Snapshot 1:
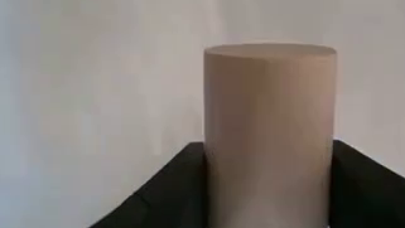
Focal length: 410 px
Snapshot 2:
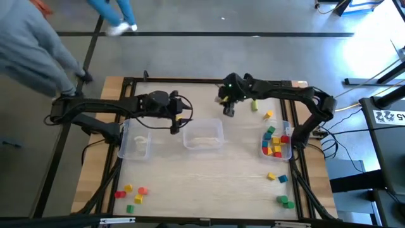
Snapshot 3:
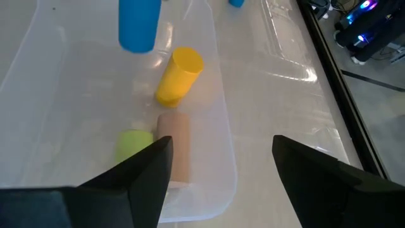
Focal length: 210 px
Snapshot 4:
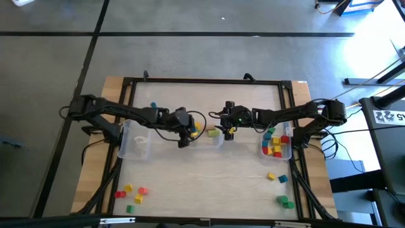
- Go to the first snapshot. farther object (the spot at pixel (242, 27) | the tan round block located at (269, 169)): spot at pixel (242, 27)
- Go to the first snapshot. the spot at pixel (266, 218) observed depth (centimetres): 9.1
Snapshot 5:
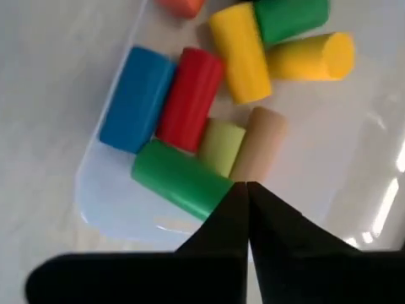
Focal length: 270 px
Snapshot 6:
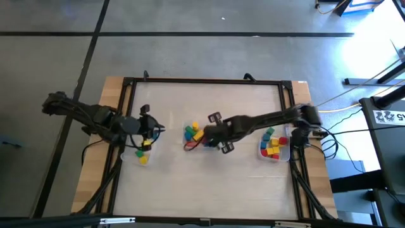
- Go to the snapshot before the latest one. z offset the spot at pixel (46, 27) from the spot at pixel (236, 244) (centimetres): 10.6
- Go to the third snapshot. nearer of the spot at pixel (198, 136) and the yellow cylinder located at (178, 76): yellow cylinder located at (178, 76)
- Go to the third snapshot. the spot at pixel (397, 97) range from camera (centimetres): 230.2
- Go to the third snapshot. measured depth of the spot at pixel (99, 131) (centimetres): 18.6
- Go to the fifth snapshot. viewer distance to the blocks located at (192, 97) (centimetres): 17.0
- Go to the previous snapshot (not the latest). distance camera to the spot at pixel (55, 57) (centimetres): 17.1
